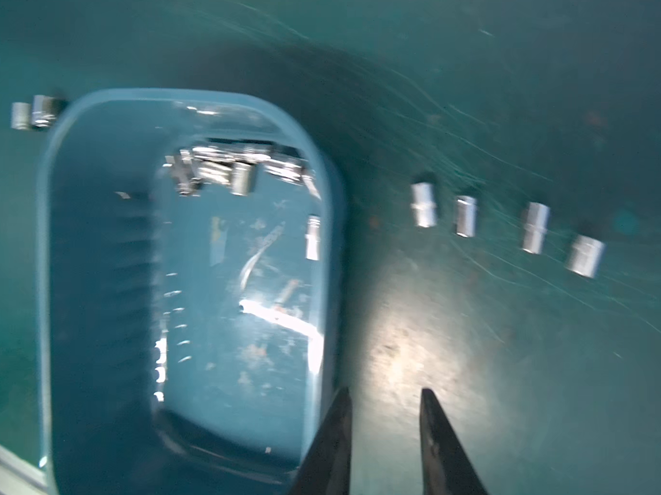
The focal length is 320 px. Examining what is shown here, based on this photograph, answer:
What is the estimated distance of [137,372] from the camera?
26.3 cm

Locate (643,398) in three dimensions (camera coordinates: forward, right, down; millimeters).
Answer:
(159, 174, 79)

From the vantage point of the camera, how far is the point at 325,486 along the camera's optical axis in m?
0.069

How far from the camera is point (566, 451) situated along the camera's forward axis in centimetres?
17.6

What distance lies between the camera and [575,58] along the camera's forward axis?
0.508 ft

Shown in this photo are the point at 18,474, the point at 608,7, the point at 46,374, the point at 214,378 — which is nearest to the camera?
the point at 608,7

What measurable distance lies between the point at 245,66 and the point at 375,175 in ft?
0.363

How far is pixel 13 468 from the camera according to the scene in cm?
33.0

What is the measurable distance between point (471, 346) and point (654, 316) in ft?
0.323

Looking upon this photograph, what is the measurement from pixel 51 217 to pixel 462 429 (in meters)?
0.262

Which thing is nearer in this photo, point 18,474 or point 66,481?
point 66,481

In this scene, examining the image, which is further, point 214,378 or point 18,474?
point 18,474

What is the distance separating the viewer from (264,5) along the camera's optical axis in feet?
0.693

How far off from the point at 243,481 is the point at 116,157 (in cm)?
21.6

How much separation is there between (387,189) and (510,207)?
0.237ft

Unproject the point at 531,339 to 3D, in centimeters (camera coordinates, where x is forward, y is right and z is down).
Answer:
(17.6, 11.8, 5.0)

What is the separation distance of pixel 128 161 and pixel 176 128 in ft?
0.121

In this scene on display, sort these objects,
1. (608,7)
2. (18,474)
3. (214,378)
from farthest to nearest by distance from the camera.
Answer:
(18,474), (214,378), (608,7)

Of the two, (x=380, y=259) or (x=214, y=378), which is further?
(x=214, y=378)

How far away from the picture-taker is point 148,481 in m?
0.237

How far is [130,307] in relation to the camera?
251 millimetres

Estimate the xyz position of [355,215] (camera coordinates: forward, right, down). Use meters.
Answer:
(0.205, 0.017, -0.019)

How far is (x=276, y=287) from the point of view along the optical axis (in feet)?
0.738
